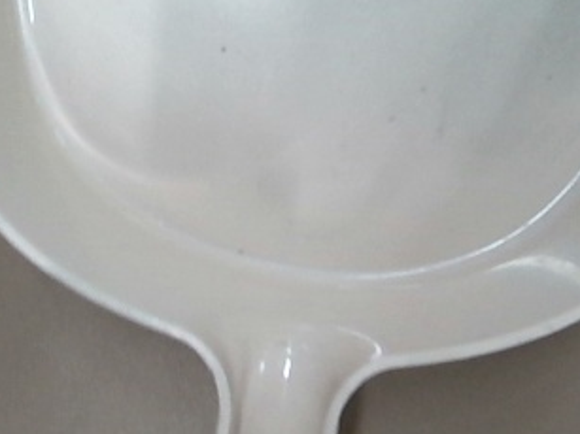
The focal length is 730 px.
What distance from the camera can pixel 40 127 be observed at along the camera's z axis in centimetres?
22.8

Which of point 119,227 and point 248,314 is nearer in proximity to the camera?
point 248,314

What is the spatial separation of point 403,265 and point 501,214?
0.035m

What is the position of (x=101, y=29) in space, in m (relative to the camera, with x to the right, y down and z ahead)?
(-0.060, -0.059, 0.233)

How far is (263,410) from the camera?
0.189 meters

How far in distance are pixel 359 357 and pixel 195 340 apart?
0.146ft

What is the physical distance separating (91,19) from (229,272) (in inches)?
3.59

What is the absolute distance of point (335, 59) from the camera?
0.232 m

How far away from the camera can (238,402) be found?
0.189 meters

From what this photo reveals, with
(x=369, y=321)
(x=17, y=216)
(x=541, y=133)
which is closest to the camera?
(x=17, y=216)

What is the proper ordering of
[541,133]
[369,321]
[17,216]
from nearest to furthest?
[17,216] → [369,321] → [541,133]

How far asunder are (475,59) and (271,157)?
0.071 meters

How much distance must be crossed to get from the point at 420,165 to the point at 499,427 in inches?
3.60

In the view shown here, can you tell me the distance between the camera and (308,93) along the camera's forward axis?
9.17 inches

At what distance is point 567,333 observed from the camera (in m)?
0.239

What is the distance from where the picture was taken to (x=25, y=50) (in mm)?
231

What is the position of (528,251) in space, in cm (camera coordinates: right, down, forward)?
(7.4, 1.1, 22.7)

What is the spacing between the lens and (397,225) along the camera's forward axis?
0.764 feet

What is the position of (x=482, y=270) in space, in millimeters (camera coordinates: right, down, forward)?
(60, 17, 228)

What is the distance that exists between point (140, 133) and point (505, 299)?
0.123 metres

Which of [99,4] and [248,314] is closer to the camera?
[248,314]

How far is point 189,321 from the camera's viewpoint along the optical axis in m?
0.193

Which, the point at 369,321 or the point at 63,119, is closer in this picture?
the point at 369,321
